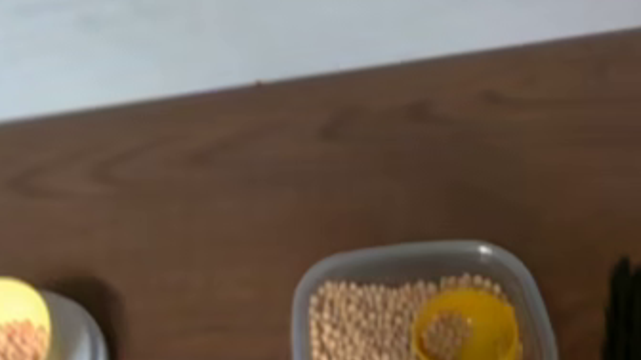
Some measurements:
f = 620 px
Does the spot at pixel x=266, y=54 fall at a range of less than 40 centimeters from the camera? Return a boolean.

false

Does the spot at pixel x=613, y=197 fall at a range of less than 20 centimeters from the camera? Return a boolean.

false

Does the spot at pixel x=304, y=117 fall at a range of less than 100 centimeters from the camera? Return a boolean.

true

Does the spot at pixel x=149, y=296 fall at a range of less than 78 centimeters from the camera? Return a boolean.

true

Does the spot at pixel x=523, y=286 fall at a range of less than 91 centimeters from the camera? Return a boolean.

true

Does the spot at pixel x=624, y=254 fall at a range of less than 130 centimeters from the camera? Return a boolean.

true

